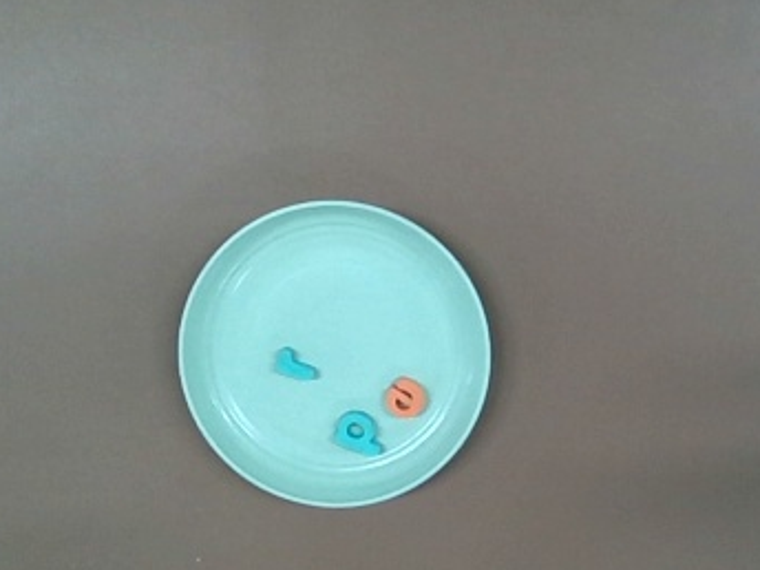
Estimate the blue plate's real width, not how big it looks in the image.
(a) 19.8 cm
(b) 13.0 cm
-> (a)
